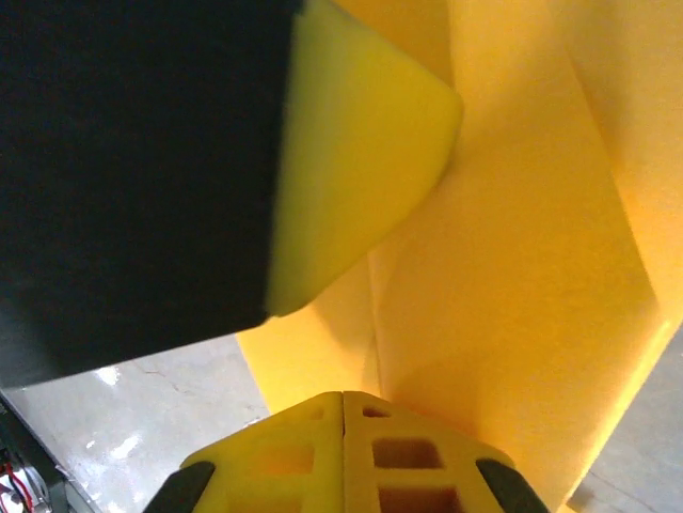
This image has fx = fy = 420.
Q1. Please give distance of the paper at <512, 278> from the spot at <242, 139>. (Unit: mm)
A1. 43

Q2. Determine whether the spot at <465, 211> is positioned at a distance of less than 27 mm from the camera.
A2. no

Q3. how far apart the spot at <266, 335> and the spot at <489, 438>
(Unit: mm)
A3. 55

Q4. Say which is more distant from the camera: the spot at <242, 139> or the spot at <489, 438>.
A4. spot at <489, 438>

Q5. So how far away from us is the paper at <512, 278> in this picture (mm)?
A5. 60

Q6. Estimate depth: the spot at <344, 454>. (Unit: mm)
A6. 65

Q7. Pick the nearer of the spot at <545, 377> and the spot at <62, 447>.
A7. spot at <545, 377>

